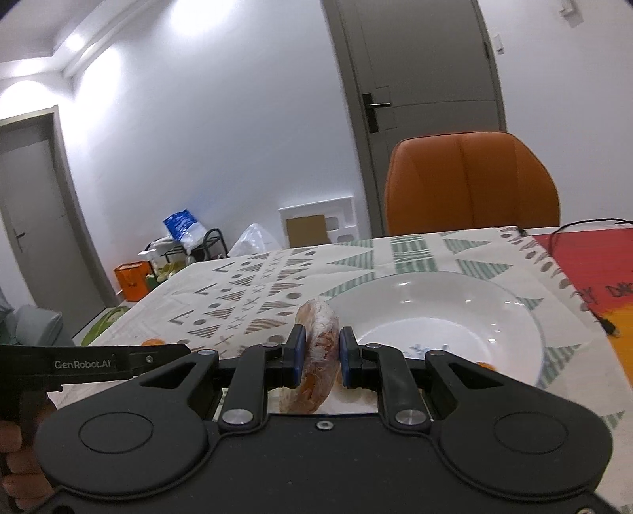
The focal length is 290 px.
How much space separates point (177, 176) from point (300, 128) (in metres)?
0.969

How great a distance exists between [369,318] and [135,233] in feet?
8.300

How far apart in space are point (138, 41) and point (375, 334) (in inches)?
101.57

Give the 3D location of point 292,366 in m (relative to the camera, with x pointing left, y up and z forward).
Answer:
(0.011, -0.035, 0.095)

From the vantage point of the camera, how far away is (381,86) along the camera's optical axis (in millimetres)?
1417

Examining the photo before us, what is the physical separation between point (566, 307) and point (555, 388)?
104mm

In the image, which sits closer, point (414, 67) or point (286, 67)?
point (414, 67)

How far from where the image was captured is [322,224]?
177.9 cm

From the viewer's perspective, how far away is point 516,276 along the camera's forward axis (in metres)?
0.318

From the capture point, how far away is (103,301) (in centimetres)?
230.1

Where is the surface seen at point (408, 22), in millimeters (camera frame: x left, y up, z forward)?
(-473, 1348, 1207)

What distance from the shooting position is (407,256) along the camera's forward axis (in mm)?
424

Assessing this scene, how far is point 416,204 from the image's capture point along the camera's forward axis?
2.203 feet

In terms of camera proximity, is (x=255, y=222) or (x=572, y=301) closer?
(x=572, y=301)

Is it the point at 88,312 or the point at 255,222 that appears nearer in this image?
the point at 255,222

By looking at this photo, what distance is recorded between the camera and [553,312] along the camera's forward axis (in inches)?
9.28

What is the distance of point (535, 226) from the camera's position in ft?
2.049
